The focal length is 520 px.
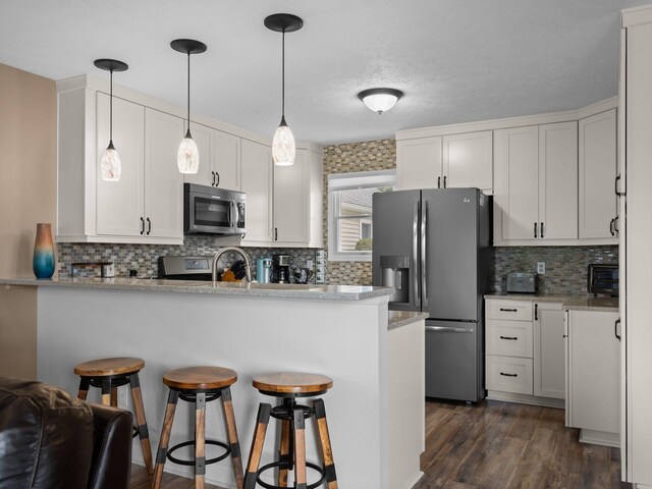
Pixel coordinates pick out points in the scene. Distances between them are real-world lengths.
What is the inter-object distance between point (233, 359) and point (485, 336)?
2.49m

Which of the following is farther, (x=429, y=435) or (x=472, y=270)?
(x=472, y=270)

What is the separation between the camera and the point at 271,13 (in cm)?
253

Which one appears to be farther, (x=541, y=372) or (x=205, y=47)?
(x=541, y=372)

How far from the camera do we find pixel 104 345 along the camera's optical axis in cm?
300

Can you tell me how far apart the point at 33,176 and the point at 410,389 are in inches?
106

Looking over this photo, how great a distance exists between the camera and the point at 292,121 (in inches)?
177

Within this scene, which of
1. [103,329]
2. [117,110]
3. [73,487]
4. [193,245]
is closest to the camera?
[73,487]

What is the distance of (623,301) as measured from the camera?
253 centimetres

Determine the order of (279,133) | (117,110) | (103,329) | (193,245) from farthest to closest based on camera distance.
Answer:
(193,245), (117,110), (103,329), (279,133)

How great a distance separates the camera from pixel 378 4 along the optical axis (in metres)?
2.44

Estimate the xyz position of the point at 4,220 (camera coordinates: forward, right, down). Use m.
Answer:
(3.19, -1.96, -0.15)

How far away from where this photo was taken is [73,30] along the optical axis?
108 inches

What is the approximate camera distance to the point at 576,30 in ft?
8.89

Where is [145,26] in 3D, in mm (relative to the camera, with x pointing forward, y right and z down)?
(2689, -931, -1120)

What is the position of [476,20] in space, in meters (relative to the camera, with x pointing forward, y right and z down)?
(2.60, 0.75, -1.11)

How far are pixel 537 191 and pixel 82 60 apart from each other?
351cm

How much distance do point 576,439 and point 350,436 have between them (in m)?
1.88

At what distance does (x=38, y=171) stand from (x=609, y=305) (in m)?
3.82

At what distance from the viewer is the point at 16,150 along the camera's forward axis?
3270 mm

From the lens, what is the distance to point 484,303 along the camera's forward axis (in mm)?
4324

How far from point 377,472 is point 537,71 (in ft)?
8.51
